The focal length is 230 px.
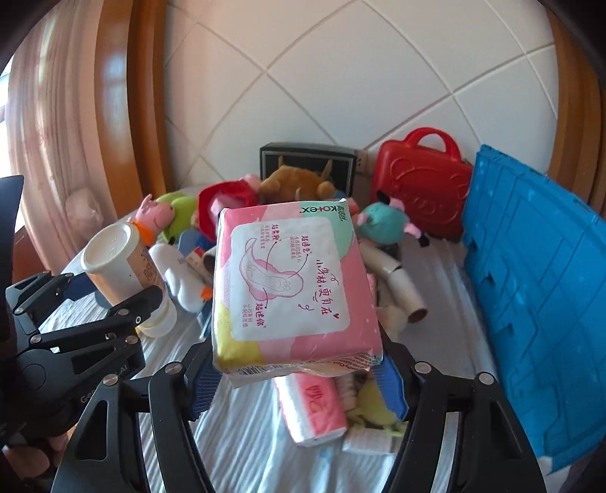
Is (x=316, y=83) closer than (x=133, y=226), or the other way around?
(x=133, y=226)

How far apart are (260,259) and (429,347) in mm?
349

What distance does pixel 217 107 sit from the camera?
690 millimetres

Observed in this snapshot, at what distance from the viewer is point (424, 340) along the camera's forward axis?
1.087 ft

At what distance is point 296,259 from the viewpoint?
0.098m

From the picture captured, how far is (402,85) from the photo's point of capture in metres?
0.503

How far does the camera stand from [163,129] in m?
0.738

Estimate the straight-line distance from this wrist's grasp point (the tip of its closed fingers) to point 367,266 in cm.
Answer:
36.3

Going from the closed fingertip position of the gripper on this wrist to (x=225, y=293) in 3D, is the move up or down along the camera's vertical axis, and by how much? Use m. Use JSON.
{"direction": "up", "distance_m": 0.022}

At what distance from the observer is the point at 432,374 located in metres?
0.066

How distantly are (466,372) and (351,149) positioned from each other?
0.631 metres

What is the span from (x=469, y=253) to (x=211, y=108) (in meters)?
0.945

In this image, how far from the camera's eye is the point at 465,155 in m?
0.558

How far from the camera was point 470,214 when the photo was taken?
410 mm

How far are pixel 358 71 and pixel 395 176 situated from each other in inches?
14.08

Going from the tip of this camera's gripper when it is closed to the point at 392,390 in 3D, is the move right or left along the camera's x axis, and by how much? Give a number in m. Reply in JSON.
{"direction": "right", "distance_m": 0.034}

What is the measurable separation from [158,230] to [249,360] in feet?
1.628

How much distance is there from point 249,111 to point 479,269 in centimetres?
81.0

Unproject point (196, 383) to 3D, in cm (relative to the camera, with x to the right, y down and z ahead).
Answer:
(-3.6, 4.4, 6.8)

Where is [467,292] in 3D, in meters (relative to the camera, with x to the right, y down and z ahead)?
(0.349, 0.068, 0.388)

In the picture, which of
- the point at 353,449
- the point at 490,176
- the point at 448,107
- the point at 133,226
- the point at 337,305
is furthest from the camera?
the point at 448,107

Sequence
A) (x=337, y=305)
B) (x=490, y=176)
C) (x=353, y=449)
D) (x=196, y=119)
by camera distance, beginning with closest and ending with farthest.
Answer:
(x=337, y=305) < (x=353, y=449) < (x=490, y=176) < (x=196, y=119)

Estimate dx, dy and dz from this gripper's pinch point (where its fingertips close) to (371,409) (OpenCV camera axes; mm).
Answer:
(83, 138, 92)

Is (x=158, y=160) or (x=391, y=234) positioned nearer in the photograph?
(x=391, y=234)

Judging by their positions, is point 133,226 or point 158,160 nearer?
point 133,226

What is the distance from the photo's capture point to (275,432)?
0.743ft

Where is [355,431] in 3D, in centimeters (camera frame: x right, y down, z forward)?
(6.4, 19.4, 20.6)
